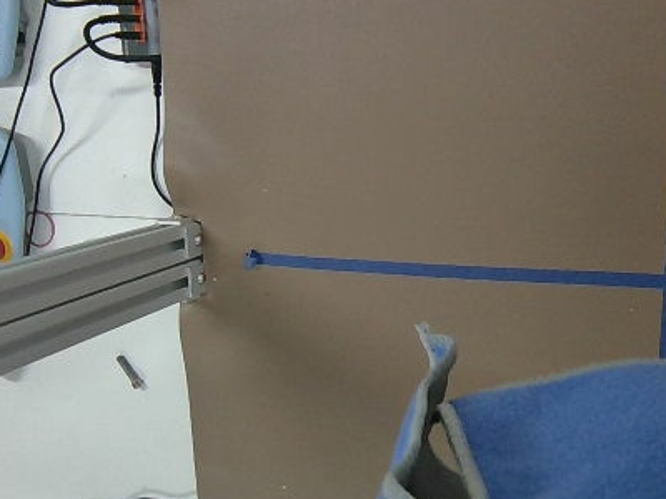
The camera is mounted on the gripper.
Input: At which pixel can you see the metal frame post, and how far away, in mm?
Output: x=15, y=316, 485 mm
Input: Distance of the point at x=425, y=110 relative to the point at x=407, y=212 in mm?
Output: 76 mm
